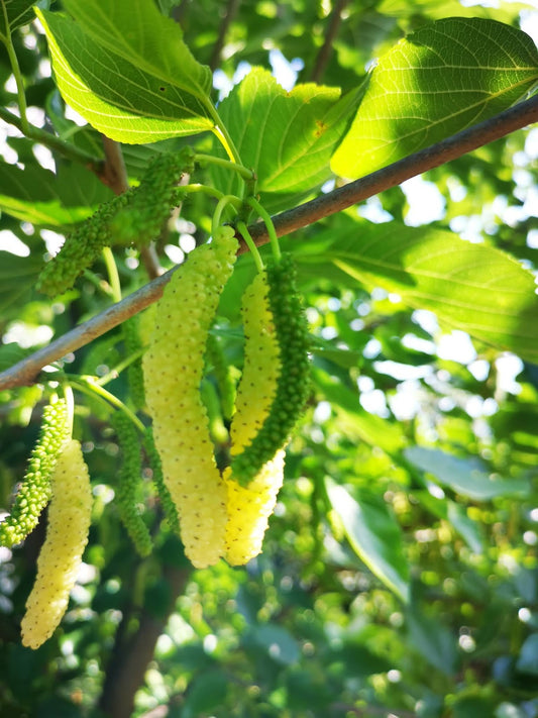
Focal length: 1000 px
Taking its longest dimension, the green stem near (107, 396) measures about 0.9 inches.
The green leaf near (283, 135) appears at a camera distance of 10.4 inches.
